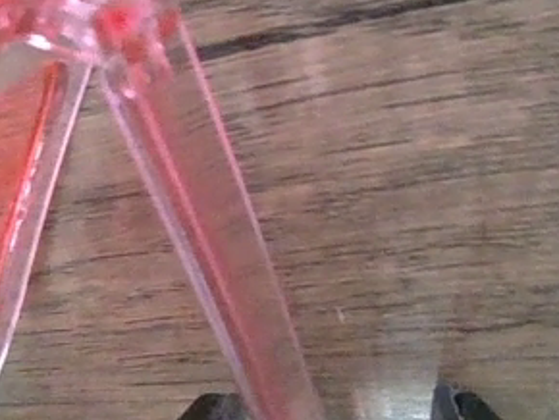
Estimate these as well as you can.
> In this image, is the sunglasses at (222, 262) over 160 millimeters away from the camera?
no
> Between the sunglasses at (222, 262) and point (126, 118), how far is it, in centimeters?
The distance is about 2.2 centimeters.
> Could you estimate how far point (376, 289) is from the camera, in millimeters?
It's roughly 93 millimeters from the lens.
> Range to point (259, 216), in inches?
Point (259, 216) sits about 3.7 inches away.
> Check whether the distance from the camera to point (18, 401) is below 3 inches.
no
